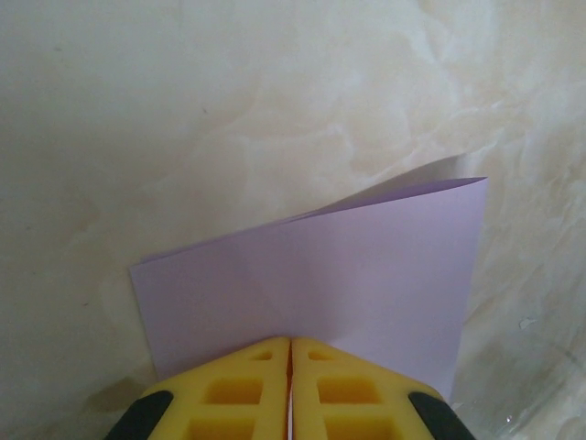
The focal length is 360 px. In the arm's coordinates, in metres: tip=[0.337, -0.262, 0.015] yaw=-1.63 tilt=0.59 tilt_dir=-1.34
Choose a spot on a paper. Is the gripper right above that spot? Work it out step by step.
Paper: at (369, 275)
Spot straight below the gripper: (289, 353)
Error right in the picture ~ 0.024 m
Error up in the picture ~ 0.018 m
Picture right, in the arm's axes = (cos(yaw), sin(yaw)) = (cos(-1.63), sin(-1.63)) = (-0.059, -0.998)
Picture up, in the arm's axes = (-sin(yaw), cos(yaw)) = (0.998, -0.059)
Move = error right * picture right + error up * picture up = 0.024 * (-0.059, -0.998) + 0.018 * (0.998, -0.059) = (0.017, -0.025) m
New position = tip + move = (0.337, -0.262) + (0.017, -0.025) = (0.354, -0.287) m
Distance to move = sqrt(0.017**2 + (-0.025)**2) = 0.030 m
Lined up (within 0.02 m)? 0.030 >= 0.02, so no
